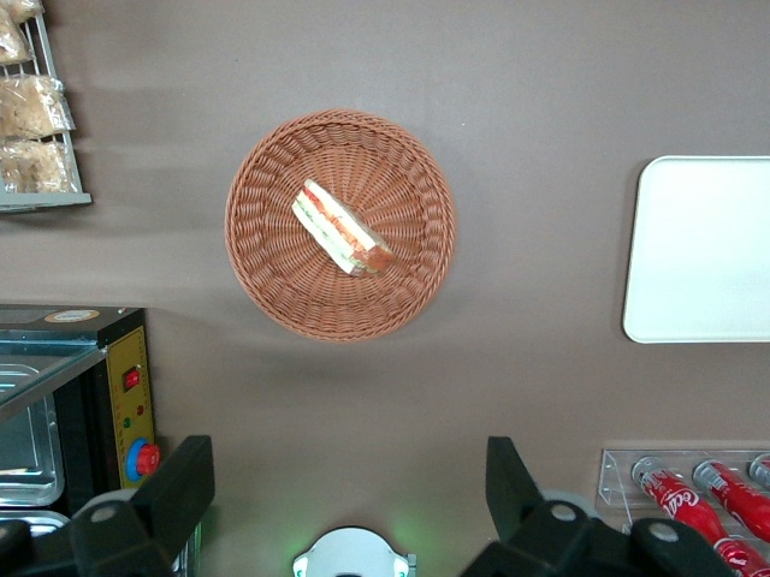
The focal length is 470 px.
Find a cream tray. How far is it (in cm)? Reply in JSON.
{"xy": [711, 253], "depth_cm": 65.7}
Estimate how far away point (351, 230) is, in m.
0.539
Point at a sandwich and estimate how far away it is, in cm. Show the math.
Pixel: (339, 230)
Endpoints: (322, 249), (354, 215)
Apparent size = sqrt((354 - 322)**2 + (249 - 215)**2) = 47 px
Physical size ~ 5.6 cm
Depth = focal length * physical size / apparent size = 470 * 5.6 / 47 = 56.0 cm
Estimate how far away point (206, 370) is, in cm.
68.8
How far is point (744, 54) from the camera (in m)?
0.604
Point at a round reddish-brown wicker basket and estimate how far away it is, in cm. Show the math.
Pixel: (277, 290)
Endpoints: (340, 109), (340, 341)
Apparent size = 341 - 109 = 232 px
Physical size ~ 29.3 cm
Depth = focal length * physical size / apparent size = 470 * 29.3 / 232 = 59.4 cm
